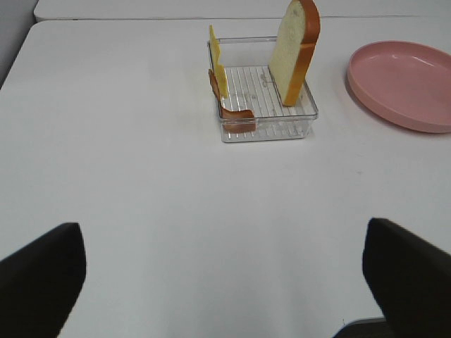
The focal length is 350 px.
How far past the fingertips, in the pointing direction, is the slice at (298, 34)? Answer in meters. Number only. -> 0.391
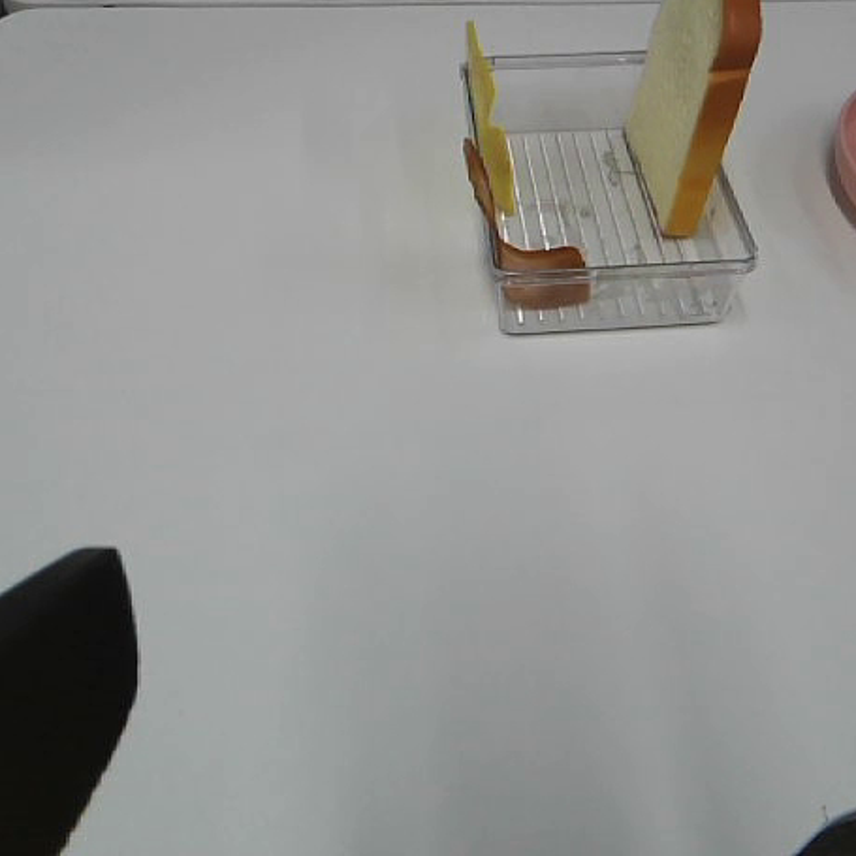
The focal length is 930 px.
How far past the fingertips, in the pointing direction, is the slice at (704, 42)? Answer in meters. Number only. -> 0.392
